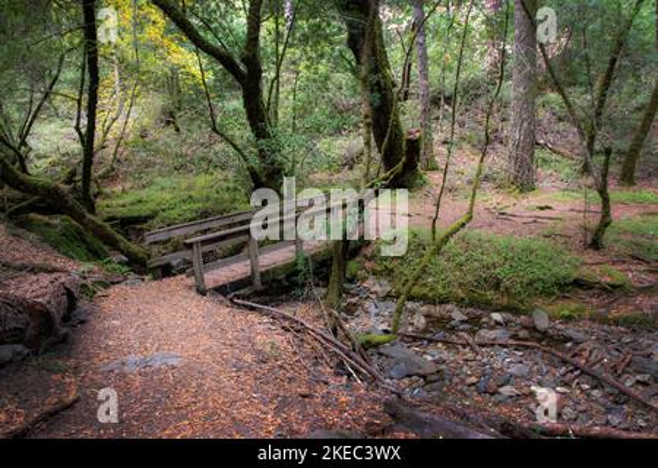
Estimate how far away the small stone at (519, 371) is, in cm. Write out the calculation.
Edge pixels: (507, 370), (529, 370)
Real span: about 30.4 cm
Apparent span = 529 - 507 = 22 px
Focal length: about 460 px
Distance from the camera = focal length * real span / apparent span = 460 * 30.4 / 22 = 635.6 cm
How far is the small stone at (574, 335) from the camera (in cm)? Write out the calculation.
Edge pixels: (561, 331), (586, 340)
Real span: about 39.4 cm
Apparent span = sqrt((586 - 561)^2 + (340 - 331)^2) = 27 px
Distance from the camera = focal length * real span / apparent span = 460 * 39.4 / 27 = 671.3 cm
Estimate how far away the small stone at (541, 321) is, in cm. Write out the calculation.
Edge pixels: (540, 308), (540, 331)
Real span: about 36.3 cm
Apparent span = 331 - 308 = 23 px
Distance from the camera = focal length * real span / apparent span = 460 * 36.3 / 23 = 726.0 cm
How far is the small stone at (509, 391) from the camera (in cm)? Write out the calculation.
Edge pixels: (498, 391), (520, 391)
Real span: about 27.9 cm
Apparent span = 520 - 498 = 22 px
Distance from the camera = focal length * real span / apparent span = 460 * 27.9 / 22 = 583.4 cm
